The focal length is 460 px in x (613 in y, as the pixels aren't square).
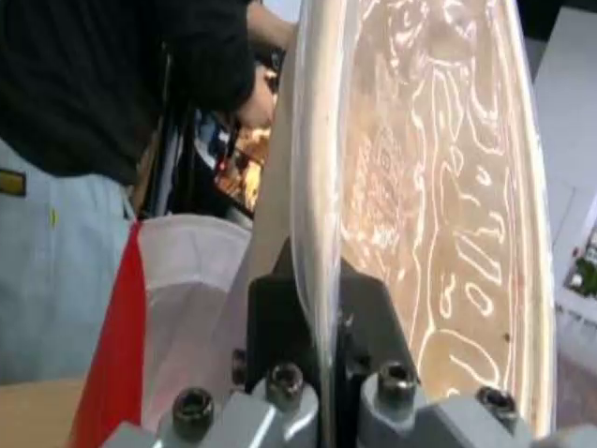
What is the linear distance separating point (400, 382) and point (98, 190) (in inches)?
31.21

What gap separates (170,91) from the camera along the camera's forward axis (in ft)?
3.242

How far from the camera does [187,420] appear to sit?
0.293 feet

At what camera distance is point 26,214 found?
0.731 meters

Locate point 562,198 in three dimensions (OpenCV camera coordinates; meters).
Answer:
(2.701, -0.189, 4.873)

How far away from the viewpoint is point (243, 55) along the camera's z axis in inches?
32.71

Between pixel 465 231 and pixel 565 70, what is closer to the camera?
pixel 465 231

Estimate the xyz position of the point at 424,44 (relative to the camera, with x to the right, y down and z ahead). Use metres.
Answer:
(0.052, -0.056, 0.201)

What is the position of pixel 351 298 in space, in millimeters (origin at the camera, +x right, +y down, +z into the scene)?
(15, 16, 127)

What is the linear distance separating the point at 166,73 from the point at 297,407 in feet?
3.014

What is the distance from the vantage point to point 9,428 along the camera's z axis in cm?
45.9

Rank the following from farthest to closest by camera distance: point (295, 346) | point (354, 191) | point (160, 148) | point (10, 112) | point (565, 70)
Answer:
point (565, 70)
point (160, 148)
point (10, 112)
point (354, 191)
point (295, 346)

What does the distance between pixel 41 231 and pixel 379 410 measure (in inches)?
30.85

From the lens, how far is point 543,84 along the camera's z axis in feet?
16.528

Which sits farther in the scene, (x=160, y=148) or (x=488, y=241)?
(x=160, y=148)

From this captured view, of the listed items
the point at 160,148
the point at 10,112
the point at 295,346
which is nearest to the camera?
the point at 295,346

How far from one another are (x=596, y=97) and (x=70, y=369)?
542.4 cm

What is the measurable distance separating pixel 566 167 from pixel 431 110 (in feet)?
17.773

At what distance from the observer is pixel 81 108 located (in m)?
0.743

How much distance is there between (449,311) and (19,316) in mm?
783

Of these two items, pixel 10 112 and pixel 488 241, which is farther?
pixel 10 112

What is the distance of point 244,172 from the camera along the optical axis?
1598 millimetres

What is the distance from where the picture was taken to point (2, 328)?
0.753m
